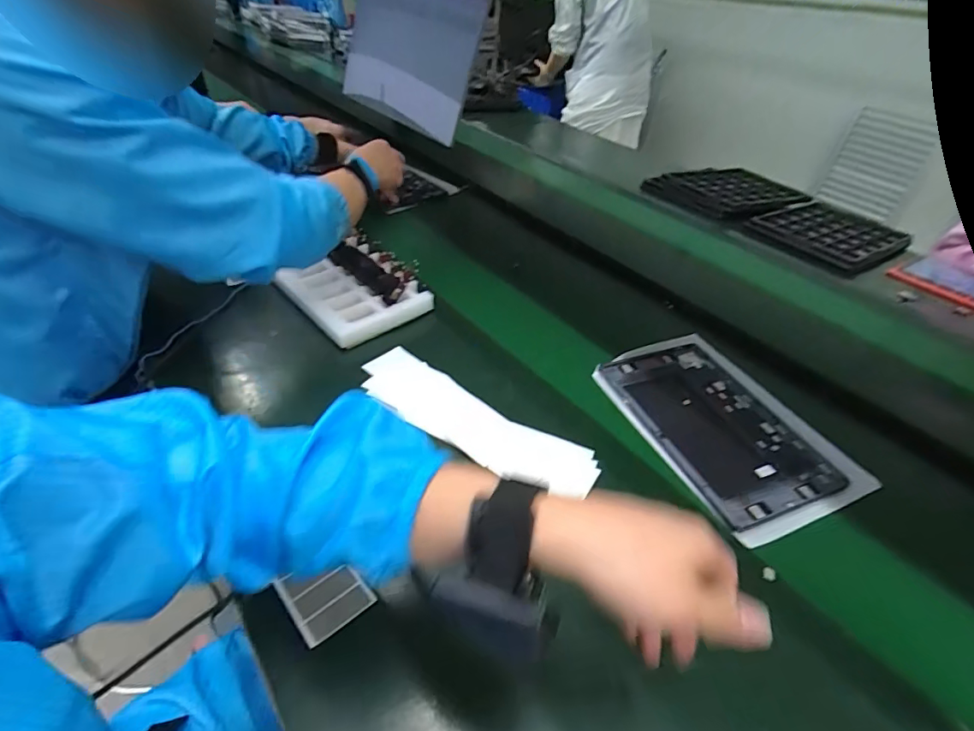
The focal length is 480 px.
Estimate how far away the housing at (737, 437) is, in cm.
58.7
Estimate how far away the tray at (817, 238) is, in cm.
108.9
